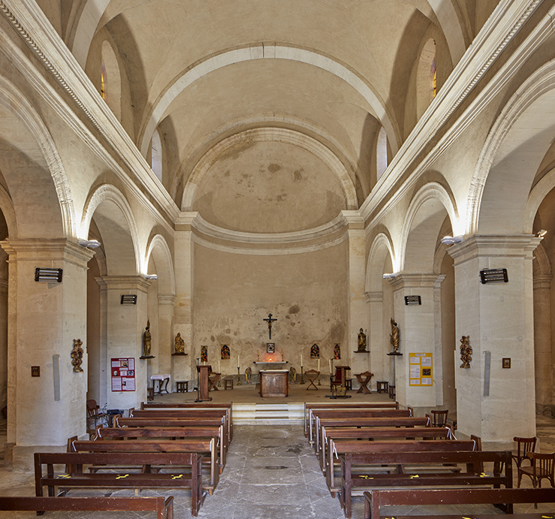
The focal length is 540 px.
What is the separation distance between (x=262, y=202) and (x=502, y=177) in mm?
14078

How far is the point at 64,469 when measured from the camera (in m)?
8.96

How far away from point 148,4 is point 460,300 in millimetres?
9158

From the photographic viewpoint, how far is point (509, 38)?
7.91 metres

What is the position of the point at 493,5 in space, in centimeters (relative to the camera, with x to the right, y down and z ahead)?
(342, -403, 855)

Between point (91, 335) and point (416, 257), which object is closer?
point (416, 257)

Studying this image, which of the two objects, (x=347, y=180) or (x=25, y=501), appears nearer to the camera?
(x=25, y=501)

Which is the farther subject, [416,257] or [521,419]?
[416,257]

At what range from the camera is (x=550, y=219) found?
15009 mm

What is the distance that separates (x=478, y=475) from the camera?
727 cm

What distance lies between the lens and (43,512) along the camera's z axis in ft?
22.9

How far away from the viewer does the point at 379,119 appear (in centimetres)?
1502

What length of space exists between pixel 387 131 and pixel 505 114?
666cm

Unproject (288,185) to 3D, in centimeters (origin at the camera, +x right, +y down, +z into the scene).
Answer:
(46, -306, 2209)

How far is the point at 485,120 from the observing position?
9.03 m

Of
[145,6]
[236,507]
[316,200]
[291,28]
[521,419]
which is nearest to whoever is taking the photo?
[236,507]

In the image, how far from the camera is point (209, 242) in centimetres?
2152

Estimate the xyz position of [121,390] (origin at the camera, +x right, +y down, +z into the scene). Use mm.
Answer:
(-3954, 3327, 13517)

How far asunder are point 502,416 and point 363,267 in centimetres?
1022

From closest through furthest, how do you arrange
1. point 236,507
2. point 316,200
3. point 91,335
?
point 236,507, point 91,335, point 316,200

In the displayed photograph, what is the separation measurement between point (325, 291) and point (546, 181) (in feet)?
36.8

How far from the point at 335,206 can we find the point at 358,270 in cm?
340

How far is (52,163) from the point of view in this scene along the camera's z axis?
8823 mm
